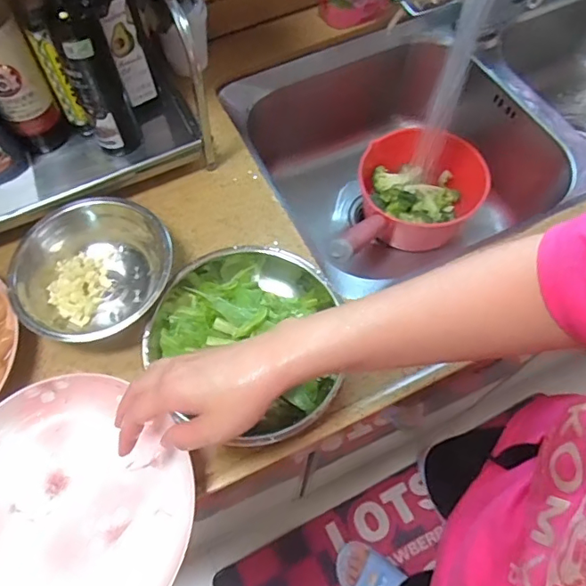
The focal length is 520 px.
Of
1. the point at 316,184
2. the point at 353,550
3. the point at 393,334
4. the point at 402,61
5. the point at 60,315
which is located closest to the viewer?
the point at 393,334

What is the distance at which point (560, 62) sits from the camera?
86.6 centimetres

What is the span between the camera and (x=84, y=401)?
454 millimetres

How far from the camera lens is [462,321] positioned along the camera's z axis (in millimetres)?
325

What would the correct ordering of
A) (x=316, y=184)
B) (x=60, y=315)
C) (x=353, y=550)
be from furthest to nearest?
(x=353, y=550)
(x=316, y=184)
(x=60, y=315)

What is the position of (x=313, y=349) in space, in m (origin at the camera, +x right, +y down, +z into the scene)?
(0.012, 0.034, 0.324)

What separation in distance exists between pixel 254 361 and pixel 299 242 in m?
0.25

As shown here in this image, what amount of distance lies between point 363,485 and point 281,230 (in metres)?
0.79

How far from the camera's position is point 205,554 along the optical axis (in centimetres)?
110.1

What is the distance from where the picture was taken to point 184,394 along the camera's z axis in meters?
0.33

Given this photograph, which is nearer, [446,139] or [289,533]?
[446,139]

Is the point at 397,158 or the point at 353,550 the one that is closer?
the point at 397,158

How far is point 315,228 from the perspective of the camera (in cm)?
84.4

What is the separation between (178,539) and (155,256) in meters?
0.26

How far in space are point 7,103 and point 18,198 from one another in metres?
0.10

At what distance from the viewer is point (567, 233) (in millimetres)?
308

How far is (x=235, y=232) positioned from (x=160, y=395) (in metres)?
0.26

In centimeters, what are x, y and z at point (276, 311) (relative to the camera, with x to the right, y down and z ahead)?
(-1.6, 1.6, 47.8)

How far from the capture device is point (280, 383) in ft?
1.08

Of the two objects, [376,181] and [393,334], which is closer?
[393,334]

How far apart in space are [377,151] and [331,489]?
2.457 ft

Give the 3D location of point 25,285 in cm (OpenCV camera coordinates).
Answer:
(-26.1, -0.8, 48.6)

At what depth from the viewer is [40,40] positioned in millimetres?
452
